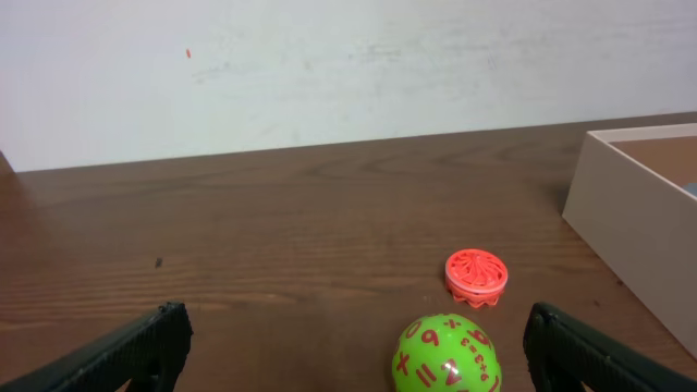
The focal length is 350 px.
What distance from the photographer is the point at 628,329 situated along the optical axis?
271 mm

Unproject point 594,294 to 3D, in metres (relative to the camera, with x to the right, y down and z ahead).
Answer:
(0.208, 0.084, 0.301)

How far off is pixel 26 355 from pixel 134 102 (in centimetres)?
38.7

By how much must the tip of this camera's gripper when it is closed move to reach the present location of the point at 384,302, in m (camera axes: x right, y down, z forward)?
(0.030, 0.059, 0.217)

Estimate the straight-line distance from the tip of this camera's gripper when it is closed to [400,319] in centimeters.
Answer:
21.6

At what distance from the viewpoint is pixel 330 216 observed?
43.0 centimetres

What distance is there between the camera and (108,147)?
0.589m

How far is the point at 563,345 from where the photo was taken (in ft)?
0.266

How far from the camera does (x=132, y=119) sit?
0.565m

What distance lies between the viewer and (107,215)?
0.473 metres

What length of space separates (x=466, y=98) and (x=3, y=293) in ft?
2.095

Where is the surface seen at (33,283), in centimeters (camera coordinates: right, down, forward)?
(-33.4, 9.1, 36.7)

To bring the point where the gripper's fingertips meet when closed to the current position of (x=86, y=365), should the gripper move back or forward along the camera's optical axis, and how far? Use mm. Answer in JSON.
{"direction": "back", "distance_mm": 32}

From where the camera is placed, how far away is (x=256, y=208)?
0.457 metres

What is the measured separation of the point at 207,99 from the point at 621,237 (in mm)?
558

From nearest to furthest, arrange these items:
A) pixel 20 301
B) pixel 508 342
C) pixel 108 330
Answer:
pixel 508 342
pixel 108 330
pixel 20 301

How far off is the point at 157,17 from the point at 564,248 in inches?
23.15

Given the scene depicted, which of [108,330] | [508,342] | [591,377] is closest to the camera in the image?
[591,377]

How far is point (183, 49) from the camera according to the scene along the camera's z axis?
0.514 m

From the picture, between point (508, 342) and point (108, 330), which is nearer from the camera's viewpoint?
point (508, 342)

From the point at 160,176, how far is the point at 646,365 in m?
0.611

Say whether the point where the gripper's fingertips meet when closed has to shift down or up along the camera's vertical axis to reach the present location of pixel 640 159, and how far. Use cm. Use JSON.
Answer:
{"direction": "up", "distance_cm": 7.2}

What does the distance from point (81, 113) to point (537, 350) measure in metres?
0.689

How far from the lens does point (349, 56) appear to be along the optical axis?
53.1 cm

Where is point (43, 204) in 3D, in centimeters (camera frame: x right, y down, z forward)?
(-45.3, 1.1, 51.3)

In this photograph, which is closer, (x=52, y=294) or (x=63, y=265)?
(x=52, y=294)

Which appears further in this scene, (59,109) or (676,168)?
(59,109)
